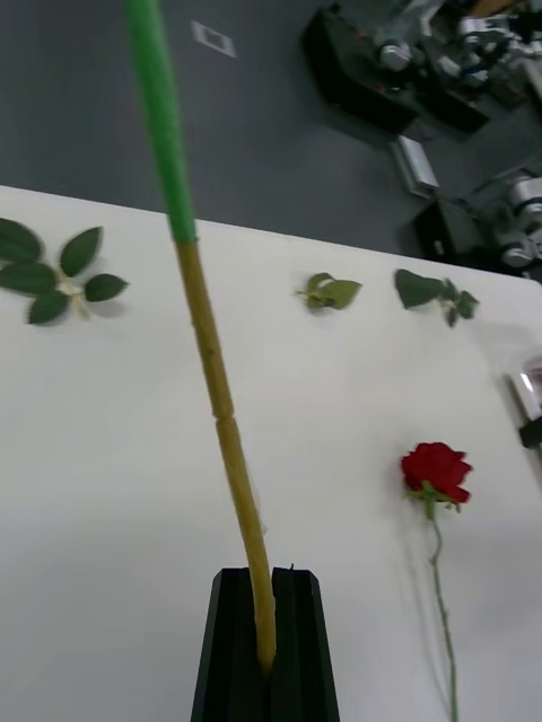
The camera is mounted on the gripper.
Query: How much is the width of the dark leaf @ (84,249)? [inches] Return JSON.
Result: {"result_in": 1.1}
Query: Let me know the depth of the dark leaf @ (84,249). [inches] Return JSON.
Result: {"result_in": 17.4}
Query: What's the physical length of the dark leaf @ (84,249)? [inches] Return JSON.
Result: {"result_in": 2.2}
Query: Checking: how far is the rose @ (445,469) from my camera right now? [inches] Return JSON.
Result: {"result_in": 21.7}
